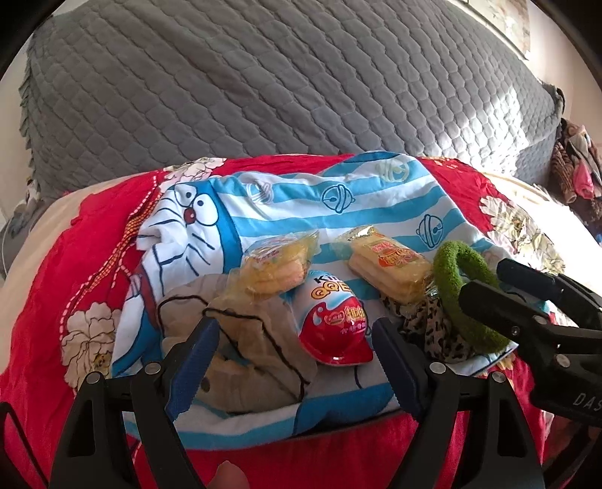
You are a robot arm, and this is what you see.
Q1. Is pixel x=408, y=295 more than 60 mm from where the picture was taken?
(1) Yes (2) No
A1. 1

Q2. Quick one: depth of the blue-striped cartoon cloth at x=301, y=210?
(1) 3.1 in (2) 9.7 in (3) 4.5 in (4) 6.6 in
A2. 2

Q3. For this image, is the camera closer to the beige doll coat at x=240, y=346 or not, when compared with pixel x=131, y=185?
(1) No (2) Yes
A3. 2

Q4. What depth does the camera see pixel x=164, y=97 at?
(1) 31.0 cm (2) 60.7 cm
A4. 1

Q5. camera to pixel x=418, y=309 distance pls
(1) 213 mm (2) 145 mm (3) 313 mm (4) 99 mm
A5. 2

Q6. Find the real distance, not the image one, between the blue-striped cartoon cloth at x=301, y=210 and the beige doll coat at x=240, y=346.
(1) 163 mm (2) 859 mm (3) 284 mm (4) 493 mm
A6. 1

